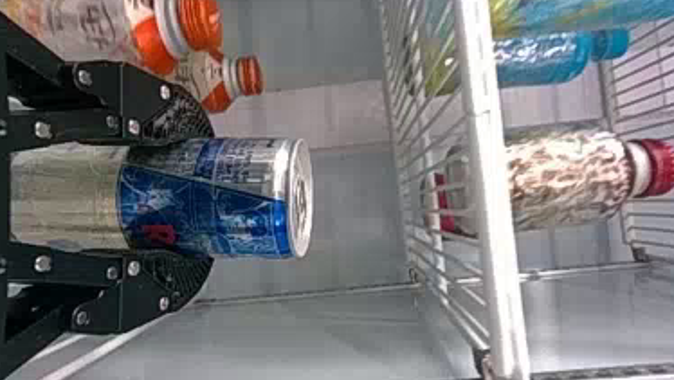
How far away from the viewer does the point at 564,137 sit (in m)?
0.23

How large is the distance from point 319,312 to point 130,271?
30.5cm

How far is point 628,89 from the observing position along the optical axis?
0.48 meters

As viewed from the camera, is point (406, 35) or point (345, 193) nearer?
point (406, 35)

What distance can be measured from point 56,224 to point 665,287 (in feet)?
1.63

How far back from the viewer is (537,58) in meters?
0.35

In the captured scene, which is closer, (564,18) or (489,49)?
(489,49)

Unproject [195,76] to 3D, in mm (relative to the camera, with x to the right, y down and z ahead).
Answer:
(-132, -106, 364)

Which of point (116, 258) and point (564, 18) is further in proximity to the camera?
point (564, 18)

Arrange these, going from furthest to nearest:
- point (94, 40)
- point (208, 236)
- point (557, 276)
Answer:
point (557, 276), point (94, 40), point (208, 236)

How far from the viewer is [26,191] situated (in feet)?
0.53

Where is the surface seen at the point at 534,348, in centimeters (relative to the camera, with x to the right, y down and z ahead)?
(13.3, 10.7, 26.0)

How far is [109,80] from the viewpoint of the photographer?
0.13 meters

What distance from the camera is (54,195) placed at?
0.16m

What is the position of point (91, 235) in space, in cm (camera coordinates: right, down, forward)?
(-10.3, 1.9, 16.3)

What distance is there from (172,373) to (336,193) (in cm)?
29.7

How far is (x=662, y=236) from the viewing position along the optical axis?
0.48 meters

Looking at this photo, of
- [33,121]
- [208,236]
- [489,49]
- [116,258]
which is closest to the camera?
[33,121]

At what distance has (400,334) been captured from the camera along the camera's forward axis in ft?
1.05

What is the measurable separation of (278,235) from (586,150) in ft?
0.61

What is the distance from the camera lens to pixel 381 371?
249mm

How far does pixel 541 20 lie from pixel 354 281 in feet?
1.21

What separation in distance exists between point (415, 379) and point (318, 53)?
431mm
